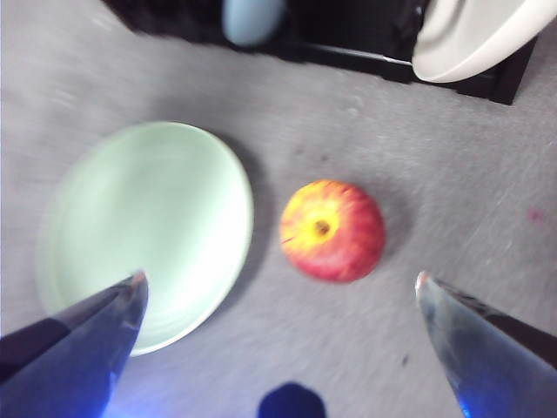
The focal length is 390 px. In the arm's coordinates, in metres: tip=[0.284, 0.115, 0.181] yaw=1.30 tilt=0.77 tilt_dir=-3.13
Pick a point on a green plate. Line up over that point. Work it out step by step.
Green plate: at (144, 230)
Spot straight below the gripper: (342, 323)
Error right in the image: about -0.179 m
Error up in the image: about 0.082 m
Image right, in the arm's axes = (cos(yaw), sin(yaw)) = (cos(1.30), sin(1.30)) = (0.267, 0.964)
Image up, in the arm's axes = (-sin(yaw), cos(yaw)) = (-0.964, 0.267)
Move = error right * image right + error up * image up = -0.179 * (0.267, 0.964) + 0.082 * (-0.964, 0.267) = (-0.127, -0.151) m
Goal = tip + move = (0.284, 0.115) + (-0.127, -0.151) = (0.157, -0.036) m
Distance to move = sqrt((-0.127)^2 + (-0.151)^2) = 0.197 m
Already lined up (within 0.02 m)? 0.197 >= 0.02, so no
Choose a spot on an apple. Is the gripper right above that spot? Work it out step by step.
Apple: at (332, 230)
Spot straight below the gripper: (342, 323)
Error right in the image: about 0.003 m
Error up in the image: about 0.052 m
Image right, in the arm's axes = (cos(yaw), sin(yaw)) = (cos(1.30), sin(1.30)) = (0.267, 0.964)
Image up, in the arm's axes = (-sin(yaw), cos(yaw)) = (-0.964, 0.267)
Move = error right * image right + error up * image up = 0.003 * (0.267, 0.964) + 0.052 * (-0.964, 0.267) = (-0.049, 0.017) m
Goal = tip + move = (0.284, 0.115) + (-0.049, 0.017) = (0.235, 0.132) m
Distance to move = sqrt((-0.049)^2 + 0.017^2) = 0.052 m
Lined up (within 0.02 m)? 0.052 >= 0.02, so no
